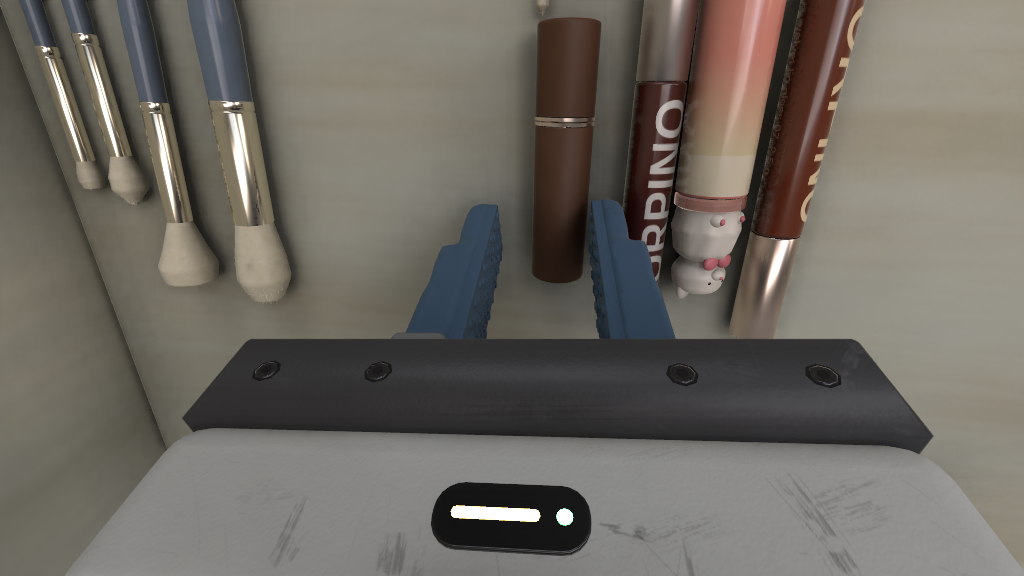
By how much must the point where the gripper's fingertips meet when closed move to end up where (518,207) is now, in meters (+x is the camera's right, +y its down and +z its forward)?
(-0.010, -0.010, 0.014)

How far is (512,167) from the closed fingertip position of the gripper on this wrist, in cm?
2.8

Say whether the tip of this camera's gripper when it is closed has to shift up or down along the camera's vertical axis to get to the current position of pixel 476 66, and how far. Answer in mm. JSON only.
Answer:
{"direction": "up", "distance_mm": 57}

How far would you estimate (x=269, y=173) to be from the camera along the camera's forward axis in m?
0.18

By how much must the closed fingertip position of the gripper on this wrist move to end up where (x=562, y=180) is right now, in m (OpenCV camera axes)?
(0.005, -0.014, -0.012)

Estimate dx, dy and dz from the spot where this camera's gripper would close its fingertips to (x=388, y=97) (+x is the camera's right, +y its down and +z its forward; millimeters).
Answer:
(-59, -49, 2)

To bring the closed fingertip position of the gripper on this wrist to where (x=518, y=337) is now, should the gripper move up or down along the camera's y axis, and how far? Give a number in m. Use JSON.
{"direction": "down", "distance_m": 0.045}

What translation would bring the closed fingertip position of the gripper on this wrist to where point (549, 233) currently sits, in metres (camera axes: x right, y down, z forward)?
(0.001, 0.003, -0.003)

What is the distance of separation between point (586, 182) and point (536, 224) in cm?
2.3

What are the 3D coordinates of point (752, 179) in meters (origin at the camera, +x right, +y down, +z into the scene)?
(0.089, -0.040, 0.163)

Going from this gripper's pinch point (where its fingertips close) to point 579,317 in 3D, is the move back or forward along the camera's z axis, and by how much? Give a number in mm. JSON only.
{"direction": "forward", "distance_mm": 31}

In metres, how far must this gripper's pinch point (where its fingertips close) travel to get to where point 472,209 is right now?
0.03

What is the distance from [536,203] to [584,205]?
17 mm

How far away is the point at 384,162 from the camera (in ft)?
0.57

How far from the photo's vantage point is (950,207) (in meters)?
0.16

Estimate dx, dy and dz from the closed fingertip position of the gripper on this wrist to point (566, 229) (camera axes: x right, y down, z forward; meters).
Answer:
(0.007, 0.002, -0.005)

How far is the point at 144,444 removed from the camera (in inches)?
9.60

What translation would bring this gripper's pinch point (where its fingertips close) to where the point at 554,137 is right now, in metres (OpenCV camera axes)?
(0.002, -0.027, -0.017)

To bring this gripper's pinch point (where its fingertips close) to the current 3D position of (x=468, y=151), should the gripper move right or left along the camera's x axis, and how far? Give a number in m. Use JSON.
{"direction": "left", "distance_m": 0.029}

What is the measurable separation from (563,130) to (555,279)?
53 mm
